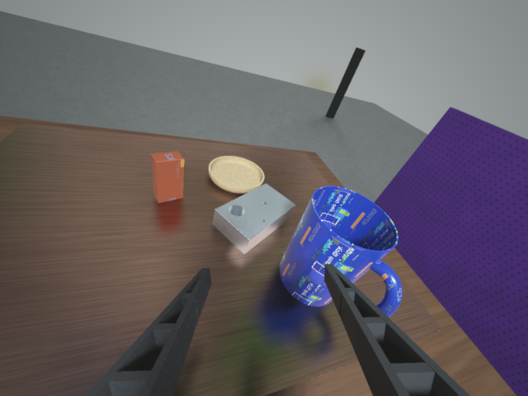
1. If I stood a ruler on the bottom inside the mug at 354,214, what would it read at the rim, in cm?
9 centimeters
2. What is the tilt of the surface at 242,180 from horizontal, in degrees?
0 deg
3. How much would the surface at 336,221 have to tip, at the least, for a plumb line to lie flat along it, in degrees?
2 deg
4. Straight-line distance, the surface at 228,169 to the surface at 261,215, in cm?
12 centimeters
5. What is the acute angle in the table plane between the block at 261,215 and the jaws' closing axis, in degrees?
49 deg
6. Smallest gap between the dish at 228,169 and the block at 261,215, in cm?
1 centimeter
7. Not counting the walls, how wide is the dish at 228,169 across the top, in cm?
8 centimeters
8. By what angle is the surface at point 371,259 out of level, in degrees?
89 deg
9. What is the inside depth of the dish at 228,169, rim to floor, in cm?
1 centimeter
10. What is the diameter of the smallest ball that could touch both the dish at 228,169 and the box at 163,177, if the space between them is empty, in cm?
5 centimeters
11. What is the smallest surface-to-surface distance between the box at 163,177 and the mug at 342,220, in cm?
14 centimeters
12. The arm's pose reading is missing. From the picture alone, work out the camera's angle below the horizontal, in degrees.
38 deg
